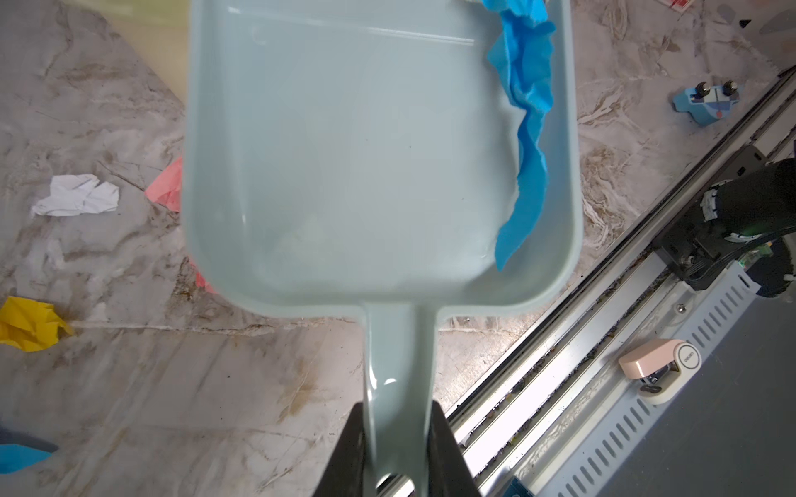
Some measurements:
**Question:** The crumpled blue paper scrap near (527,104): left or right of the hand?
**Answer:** right

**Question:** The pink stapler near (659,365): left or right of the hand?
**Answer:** right

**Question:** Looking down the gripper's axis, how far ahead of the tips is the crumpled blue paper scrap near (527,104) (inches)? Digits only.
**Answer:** 2.2

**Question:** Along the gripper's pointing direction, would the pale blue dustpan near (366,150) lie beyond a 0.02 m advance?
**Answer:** yes

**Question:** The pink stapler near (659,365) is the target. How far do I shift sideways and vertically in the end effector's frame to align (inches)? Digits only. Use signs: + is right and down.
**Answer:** (10.2, 4.5)

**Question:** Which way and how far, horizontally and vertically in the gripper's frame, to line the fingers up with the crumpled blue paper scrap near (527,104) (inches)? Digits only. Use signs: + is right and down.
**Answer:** (2.0, -3.6)

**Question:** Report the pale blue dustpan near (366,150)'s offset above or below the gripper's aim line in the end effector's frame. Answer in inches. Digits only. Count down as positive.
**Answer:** -3.0

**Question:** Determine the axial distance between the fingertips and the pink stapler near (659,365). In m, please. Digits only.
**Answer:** 0.133

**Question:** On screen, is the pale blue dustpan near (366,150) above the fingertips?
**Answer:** yes

